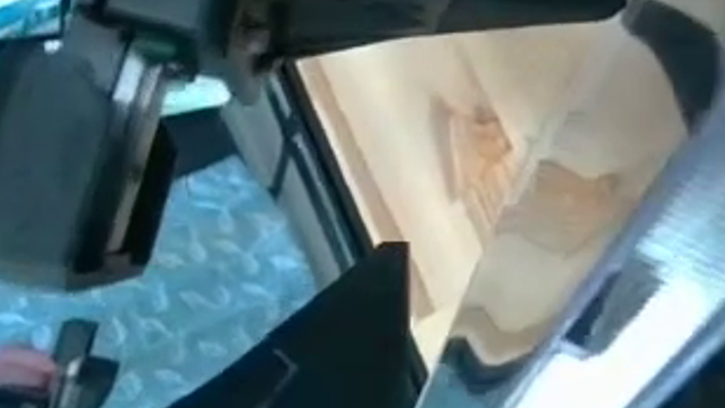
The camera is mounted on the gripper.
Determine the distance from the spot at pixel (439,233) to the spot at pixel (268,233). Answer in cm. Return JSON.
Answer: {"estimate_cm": 196}
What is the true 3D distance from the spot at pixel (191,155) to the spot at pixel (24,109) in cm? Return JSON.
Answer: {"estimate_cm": 222}
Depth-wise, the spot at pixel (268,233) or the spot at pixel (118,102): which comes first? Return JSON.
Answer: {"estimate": "spot at pixel (118,102)"}
